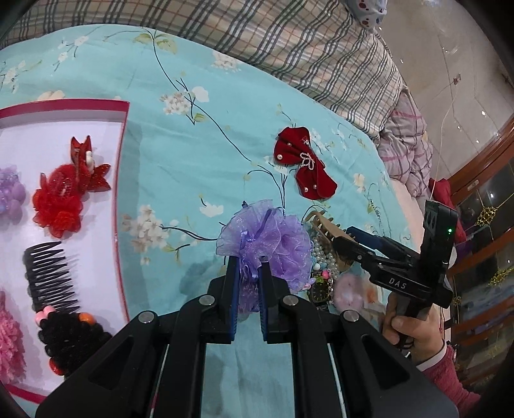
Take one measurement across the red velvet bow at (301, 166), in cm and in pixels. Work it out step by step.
Actual size ~ 12.7 cm
Opposite edges: (282, 129), (320, 201)
Size in the image = sqrt((320 - 282)**2 + (201 - 129)**2) = 81 px
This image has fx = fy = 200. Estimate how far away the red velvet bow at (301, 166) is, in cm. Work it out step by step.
Distance = focal length * actual size / size in the image = 200 * 12.7 / 81 = 31.4 cm
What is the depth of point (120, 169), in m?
0.170
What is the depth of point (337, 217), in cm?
29.4
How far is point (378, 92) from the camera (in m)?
0.493
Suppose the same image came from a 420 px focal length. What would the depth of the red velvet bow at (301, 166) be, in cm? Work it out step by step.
Distance = focal length * actual size / size in the image = 420 * 12.7 / 81 = 65.9 cm
